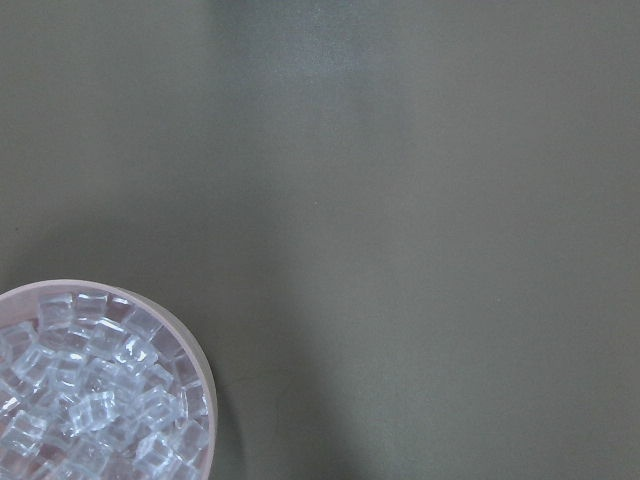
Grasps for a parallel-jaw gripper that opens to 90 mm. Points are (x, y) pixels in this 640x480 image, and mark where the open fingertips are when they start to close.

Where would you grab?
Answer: [[88, 364], [98, 459]]

